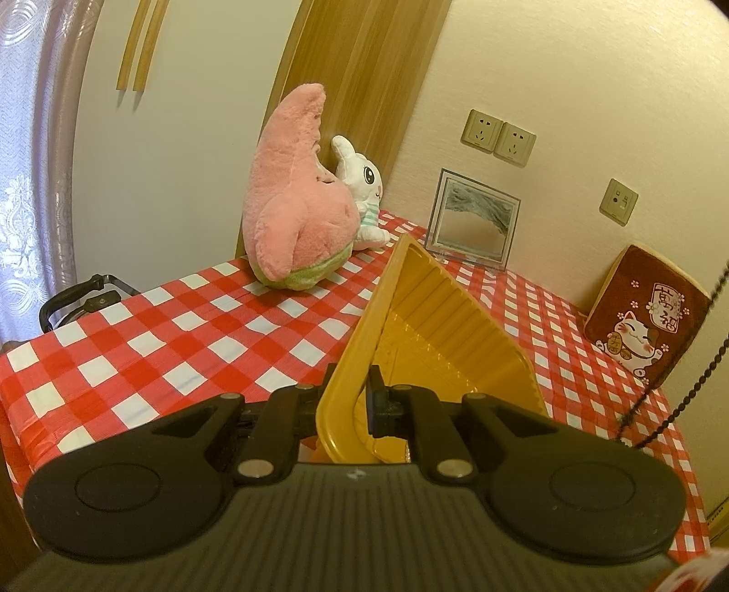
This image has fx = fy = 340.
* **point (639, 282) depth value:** 49.7 centimetres
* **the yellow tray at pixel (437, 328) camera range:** 34.9 centimetres
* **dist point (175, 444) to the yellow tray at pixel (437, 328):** 31.5 centimetres
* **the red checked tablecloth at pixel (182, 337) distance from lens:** 28.1 centimetres
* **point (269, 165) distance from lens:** 35.6 centimetres
